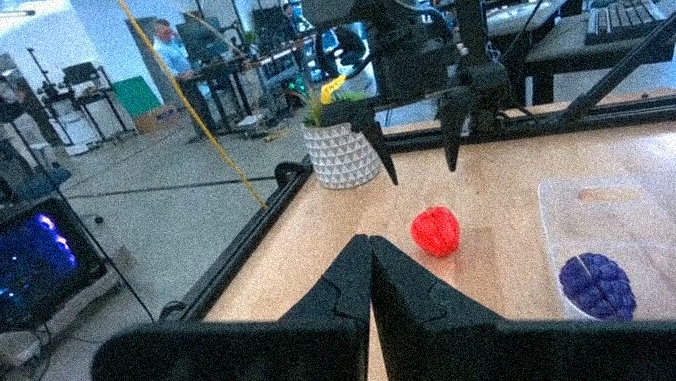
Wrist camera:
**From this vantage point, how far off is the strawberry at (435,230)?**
It's roughly 40.7 centimeters from the lens.

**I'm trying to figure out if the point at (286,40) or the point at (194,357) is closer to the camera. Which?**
It looks like the point at (194,357) is nearer.

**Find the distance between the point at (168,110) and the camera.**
The camera is 593.3 centimeters from the point at (168,110).

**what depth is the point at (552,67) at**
Looks like 89.5 centimeters.

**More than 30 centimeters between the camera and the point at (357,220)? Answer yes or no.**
Yes.

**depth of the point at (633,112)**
Estimated at 59.6 centimeters.

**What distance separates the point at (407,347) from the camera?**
Somewhere near 6.7 centimeters.

